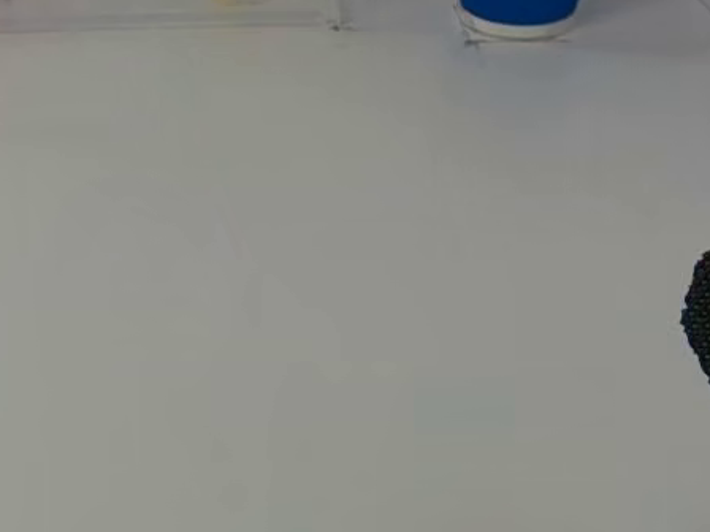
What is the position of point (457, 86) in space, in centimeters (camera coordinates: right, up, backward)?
(4.6, 8.3, -49.8)

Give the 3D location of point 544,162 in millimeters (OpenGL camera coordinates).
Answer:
(76, 42, -443)

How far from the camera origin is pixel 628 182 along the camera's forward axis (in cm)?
43.1

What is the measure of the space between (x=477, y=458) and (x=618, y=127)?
0.221 m

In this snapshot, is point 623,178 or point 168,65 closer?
point 623,178

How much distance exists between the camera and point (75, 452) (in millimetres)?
291

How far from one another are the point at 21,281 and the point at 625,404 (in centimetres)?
20.6

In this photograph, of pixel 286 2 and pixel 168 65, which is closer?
pixel 168 65

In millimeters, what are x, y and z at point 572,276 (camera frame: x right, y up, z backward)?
(75, -4, -377)

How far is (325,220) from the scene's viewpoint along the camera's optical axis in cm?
39.9

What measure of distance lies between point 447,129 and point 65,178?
16.6 centimetres

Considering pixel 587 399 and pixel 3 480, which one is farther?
pixel 587 399

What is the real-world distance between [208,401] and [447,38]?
29.2 centimetres

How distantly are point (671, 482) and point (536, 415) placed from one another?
4.2 cm

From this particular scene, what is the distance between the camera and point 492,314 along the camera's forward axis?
0.357m

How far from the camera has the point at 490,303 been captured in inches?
14.26

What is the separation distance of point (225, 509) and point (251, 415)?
0.123ft

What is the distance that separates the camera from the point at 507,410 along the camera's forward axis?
31.7cm

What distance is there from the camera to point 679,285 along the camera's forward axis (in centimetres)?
37.5

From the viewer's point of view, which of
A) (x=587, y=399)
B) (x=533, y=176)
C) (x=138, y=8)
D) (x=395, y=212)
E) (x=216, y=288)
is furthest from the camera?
(x=138, y=8)

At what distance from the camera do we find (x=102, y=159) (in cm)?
43.0

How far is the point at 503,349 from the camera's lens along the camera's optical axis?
1.121ft

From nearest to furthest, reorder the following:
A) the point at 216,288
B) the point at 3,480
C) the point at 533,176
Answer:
the point at 3,480 < the point at 216,288 < the point at 533,176
